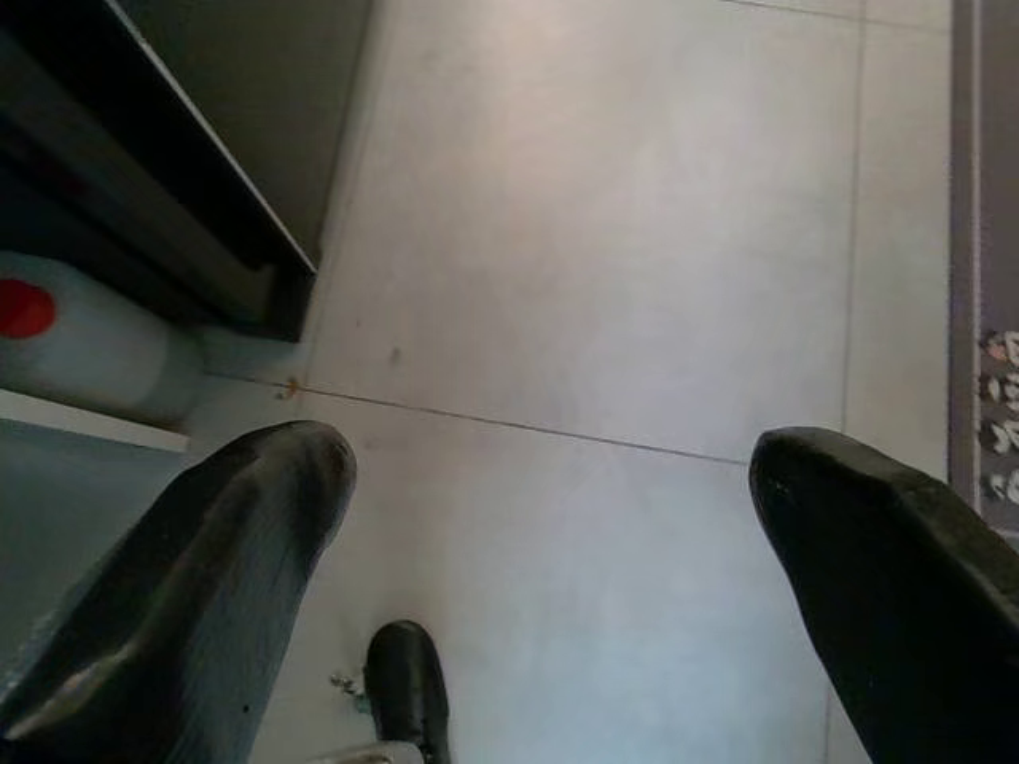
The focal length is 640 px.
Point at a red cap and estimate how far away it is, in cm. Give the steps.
Pixel: (26, 306)
Edge pixels: (27, 284), (27, 336)
Size in pixels = 336 − 284 = 52 px
True size ≈ 3.8 cm
Distance from the camera = focal length × true size ÷ size in pixels = 640 × 3.8 ÷ 52 = 46.8 cm
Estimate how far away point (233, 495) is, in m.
0.07
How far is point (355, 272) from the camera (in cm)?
70.5
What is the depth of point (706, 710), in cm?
63.6
